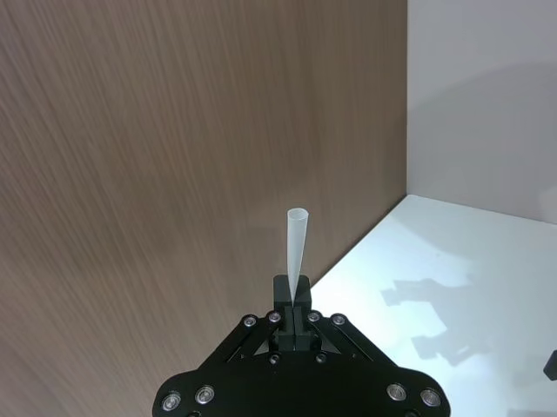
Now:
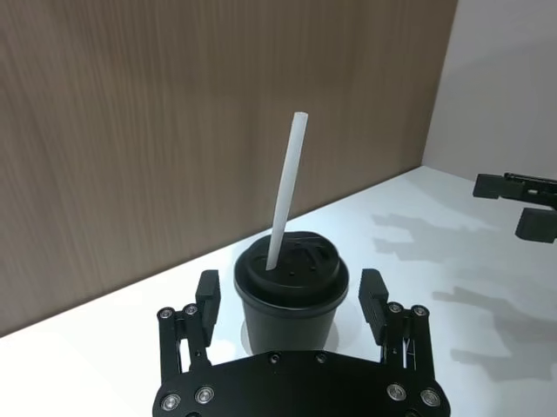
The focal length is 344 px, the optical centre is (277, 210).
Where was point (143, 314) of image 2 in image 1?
out of view
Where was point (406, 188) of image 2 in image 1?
[397, 229]
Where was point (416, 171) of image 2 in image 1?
[403, 203]
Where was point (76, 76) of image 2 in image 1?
[52, 300]
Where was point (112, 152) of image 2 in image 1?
[106, 342]
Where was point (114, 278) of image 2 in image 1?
out of view
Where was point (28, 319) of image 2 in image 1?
out of view
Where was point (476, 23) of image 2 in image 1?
[428, 59]
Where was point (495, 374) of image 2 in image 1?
out of view
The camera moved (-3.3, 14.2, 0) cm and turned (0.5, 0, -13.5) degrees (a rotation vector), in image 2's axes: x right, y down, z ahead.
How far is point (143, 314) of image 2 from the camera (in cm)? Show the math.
Match in image 1: out of view, so can't triangulate
Depth by eye ≈ 35.5 cm
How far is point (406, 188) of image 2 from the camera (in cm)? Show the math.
Match in image 1: (397, 229)
Lens distortion: small
Without the rotation = (397, 229) rotated by (-0.5, 0, 13.5) degrees = (389, 260)
Shift in y = 260 - 188 = 72 px
Pixels from centre = 260 - 210 = 50 px
Depth = (focal length · move down - pixels from centre · move ahead) / shift = (344 · 14.2 - 50 · 0) / 72 = (4884.8 - 0) / 72 = 4884.8 / 72 = 67.8 cm
